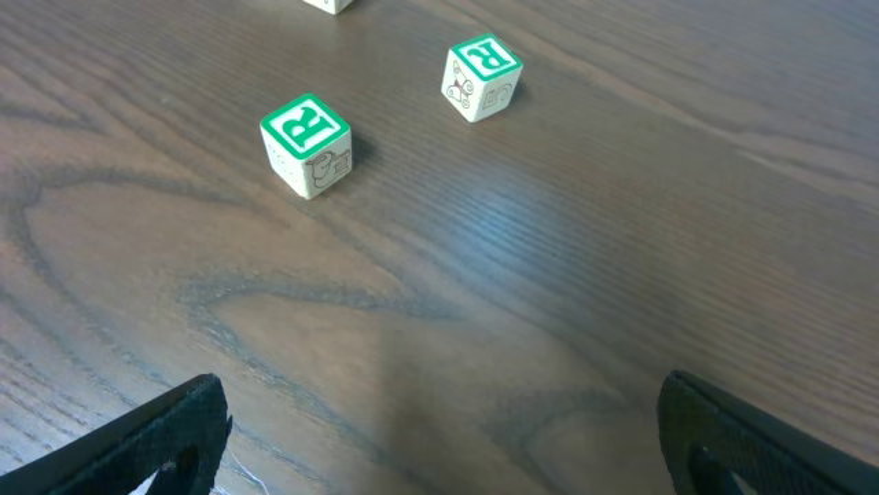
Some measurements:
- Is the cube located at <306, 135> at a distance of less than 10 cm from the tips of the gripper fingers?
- No.
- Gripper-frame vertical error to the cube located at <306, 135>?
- 3.4 cm up.
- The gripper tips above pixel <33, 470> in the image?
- Yes.
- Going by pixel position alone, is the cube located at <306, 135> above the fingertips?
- Yes.
